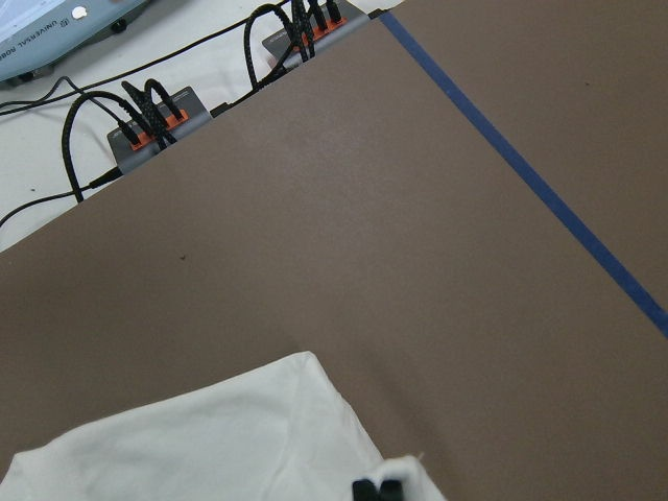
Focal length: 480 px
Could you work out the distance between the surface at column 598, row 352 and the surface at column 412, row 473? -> 16.5 cm
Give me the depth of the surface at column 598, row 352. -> 27.2 cm
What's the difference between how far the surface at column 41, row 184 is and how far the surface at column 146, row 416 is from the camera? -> 18.4 cm
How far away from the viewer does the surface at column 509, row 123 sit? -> 32.3 cm
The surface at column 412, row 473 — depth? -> 16.4 cm
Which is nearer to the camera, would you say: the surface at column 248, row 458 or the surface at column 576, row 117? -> the surface at column 248, row 458
